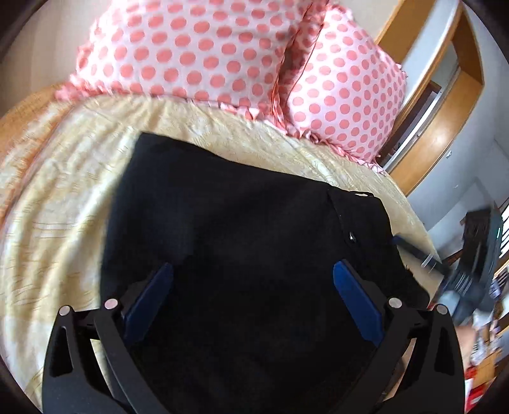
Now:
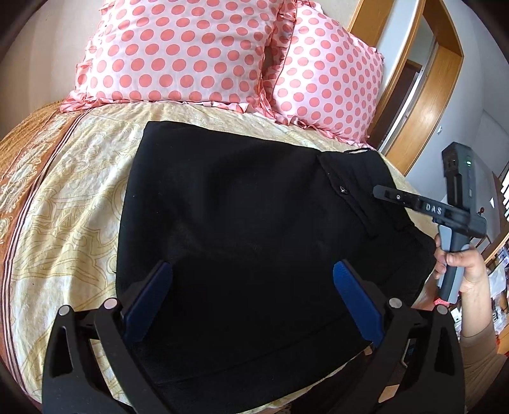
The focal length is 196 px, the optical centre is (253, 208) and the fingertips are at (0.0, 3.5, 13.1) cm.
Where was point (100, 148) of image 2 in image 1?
[86, 156]
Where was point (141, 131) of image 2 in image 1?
[133, 139]
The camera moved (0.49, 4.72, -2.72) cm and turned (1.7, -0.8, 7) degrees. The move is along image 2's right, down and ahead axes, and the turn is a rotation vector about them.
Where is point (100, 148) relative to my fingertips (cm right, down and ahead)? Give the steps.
In image 1: (86, 156)
Lens distortion: too large to triangulate
Estimated depth ≈ 18.4 cm
Right of the camera ≈ -19.6 cm
Down from the camera ≈ -7.7 cm
From the fingertips = (right, down, depth) - fingertips = (-19.6, -7.7, 18.4) - (0.0, 3.5, 13.1) = (-19.6, -11.2, 5.3) cm
Between the fingers? no
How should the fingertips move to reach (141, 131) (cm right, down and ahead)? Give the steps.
In image 1: (133, 139)
Lens distortion: too large to triangulate
Estimated depth ≈ 23.1 cm
Right of the camera ≈ -16.1 cm
Down from the camera ≈ -11.0 cm
From the fingertips = (right, down, depth) - fingertips = (-16.1, -11.0, 23.1) - (0.0, 3.5, 13.1) = (-16.1, -14.5, 10.0) cm
Between the fingers? no
